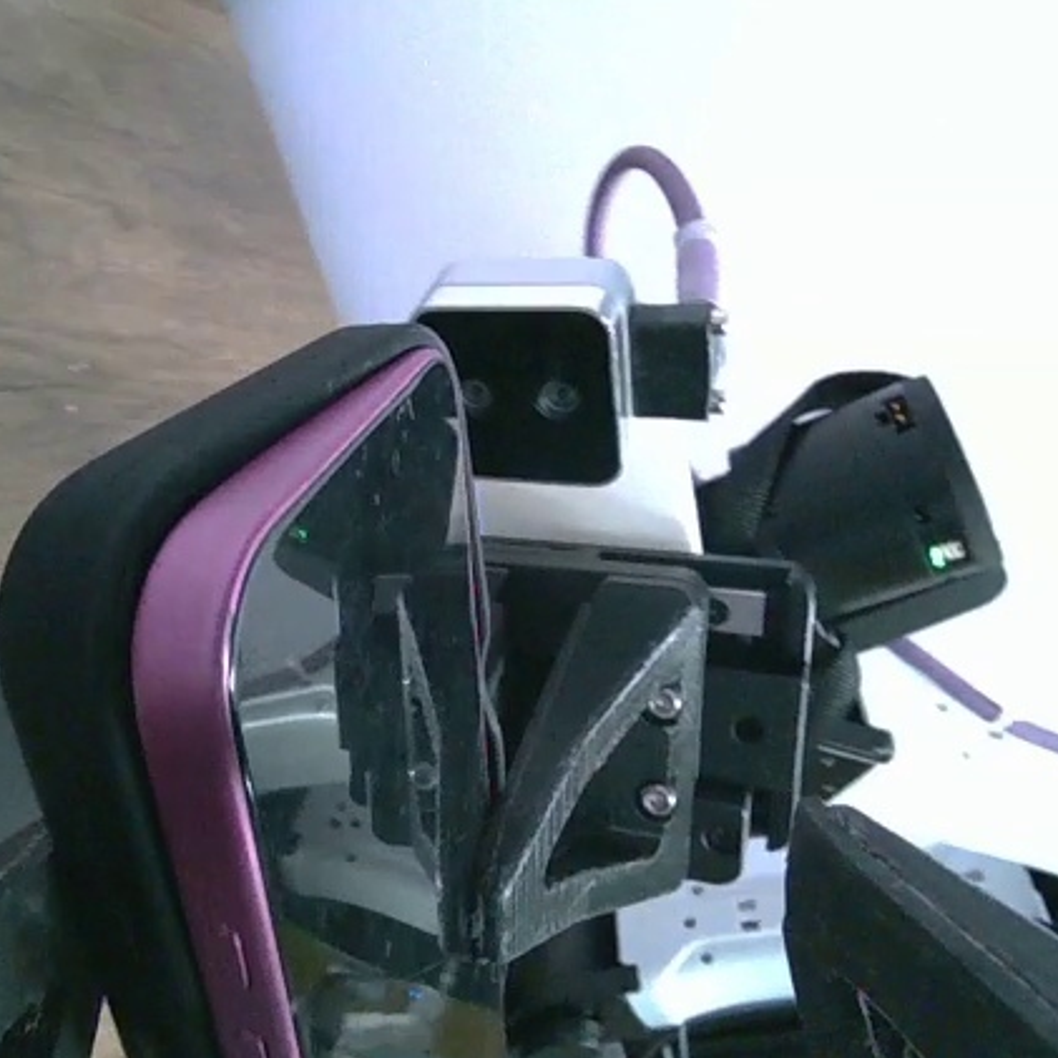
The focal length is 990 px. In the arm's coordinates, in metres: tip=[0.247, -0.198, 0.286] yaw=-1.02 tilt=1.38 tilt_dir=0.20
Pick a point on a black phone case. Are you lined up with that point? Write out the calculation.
Black phone case: at (86, 549)
Spot straight below the gripper: (367, 885)
Gap right in the picture ≈ -0.046 m
Gap up in the picture ≈ 0.008 m
Picture right, in the arm's axes = (cos(yaw), sin(yaw)) = (cos(-1.02), sin(-1.02)) = (0.523, -0.852)
Picture up, in the arm's axes = (-sin(yaw), cos(yaw)) = (0.852, 0.523)
Move = gap right * picture right + gap up * picture up = -0.046 * (0.523, -0.852) + 0.008 * (0.852, 0.523) = (-0.017, 0.043) m
New position = tip + move = (0.247, -0.198) + (-0.017, 0.043) = (0.230, -0.155) m
Length of the move = sqrt((-0.017)^2 + 0.043^2) = 0.046 m
Lined up (within 0.02 m)? 0.046 >= 0.02, so no
